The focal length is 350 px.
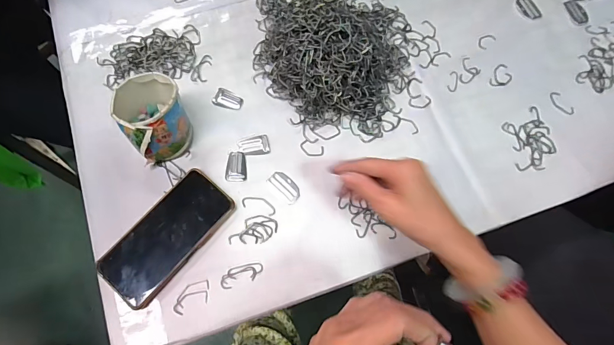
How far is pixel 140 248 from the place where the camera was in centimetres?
41.4

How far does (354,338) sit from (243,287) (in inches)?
8.59

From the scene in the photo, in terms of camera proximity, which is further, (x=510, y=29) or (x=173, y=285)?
(x=510, y=29)

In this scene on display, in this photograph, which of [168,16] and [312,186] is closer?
[312,186]

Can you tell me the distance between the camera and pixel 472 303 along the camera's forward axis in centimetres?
31.8

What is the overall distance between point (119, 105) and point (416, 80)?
1.340ft

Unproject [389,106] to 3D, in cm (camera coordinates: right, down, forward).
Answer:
(11.6, -9.4, 50.6)

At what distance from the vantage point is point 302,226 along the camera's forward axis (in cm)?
45.2

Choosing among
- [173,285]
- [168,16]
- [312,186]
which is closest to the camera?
[173,285]

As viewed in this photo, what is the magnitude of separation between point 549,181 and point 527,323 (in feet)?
0.852

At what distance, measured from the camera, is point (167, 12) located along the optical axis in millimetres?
530

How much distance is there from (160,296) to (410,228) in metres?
0.295

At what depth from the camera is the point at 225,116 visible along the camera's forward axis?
485 millimetres

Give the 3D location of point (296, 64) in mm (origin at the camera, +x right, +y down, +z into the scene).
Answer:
(-15, -144, 463)

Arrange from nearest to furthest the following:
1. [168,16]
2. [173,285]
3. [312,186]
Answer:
[173,285] < [312,186] < [168,16]

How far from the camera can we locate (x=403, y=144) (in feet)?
1.628

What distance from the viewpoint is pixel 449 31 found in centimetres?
55.0

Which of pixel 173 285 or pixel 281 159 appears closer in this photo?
pixel 173 285

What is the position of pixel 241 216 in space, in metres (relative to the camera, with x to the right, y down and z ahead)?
(-0.085, 0.057, 0.448)

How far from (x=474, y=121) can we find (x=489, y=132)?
2.6cm

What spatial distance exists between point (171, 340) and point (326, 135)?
0.319m

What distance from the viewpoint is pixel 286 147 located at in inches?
18.91

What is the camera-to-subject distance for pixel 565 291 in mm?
539
